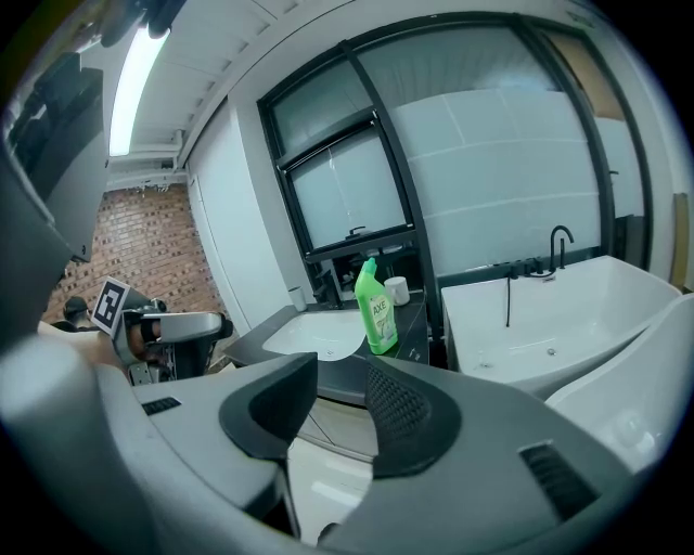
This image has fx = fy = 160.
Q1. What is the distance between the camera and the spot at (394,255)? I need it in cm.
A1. 115.4 cm

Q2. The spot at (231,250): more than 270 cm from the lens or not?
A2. no

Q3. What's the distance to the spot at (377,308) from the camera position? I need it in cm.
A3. 36.5 cm

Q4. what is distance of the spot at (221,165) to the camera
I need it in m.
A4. 1.086 m

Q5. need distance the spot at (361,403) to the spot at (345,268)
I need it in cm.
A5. 112.0 cm

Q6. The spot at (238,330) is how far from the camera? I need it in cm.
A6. 193.2 cm

